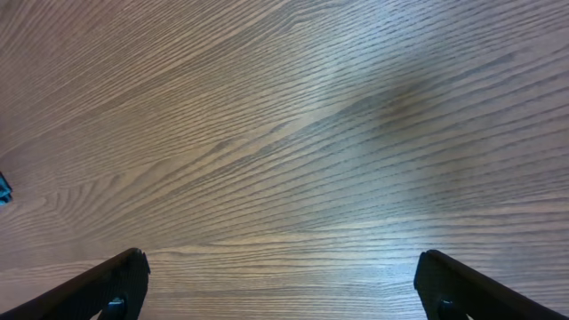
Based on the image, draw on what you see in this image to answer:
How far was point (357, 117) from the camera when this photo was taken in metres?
0.265

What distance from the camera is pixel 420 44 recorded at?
0.760 ft

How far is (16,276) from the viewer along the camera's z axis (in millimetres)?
582

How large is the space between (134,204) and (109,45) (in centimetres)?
20.8

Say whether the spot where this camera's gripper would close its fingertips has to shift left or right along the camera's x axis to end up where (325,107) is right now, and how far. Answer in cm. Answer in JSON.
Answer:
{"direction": "right", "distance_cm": 4.1}

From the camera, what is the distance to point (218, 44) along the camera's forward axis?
0.291 metres

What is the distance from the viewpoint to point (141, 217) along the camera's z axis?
1.321ft

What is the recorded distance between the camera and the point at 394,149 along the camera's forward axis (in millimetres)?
262

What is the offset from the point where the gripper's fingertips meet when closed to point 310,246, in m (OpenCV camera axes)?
(0.032, 0.063, 0.227)

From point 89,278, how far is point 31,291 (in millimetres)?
724

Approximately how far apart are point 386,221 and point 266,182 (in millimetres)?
130

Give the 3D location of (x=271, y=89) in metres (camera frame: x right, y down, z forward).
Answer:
(-0.010, -0.069, 0.286)

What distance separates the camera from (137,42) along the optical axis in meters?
0.324

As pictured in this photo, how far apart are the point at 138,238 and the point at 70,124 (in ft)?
0.614

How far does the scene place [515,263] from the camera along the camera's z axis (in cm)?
25.4

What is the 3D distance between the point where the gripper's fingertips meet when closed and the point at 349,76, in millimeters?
205

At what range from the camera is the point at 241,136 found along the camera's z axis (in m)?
0.312

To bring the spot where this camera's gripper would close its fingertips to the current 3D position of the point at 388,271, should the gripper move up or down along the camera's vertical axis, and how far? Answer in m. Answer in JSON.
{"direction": "down", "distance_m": 0.082}

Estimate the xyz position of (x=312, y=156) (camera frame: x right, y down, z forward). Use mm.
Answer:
(31, -2, 291)

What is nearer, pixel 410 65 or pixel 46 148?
pixel 410 65

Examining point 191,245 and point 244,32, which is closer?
point 244,32

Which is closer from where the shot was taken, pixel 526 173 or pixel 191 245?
pixel 526 173

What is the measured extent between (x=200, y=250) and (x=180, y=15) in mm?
283

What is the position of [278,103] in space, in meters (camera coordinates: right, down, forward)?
(-0.003, -0.055, 0.287)

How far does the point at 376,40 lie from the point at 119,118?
316 mm

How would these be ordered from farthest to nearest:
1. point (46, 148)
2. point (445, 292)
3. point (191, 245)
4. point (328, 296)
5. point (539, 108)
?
point (46, 148)
point (191, 245)
point (328, 296)
point (539, 108)
point (445, 292)

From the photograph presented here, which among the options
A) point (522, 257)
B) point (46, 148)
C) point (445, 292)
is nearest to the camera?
point (445, 292)
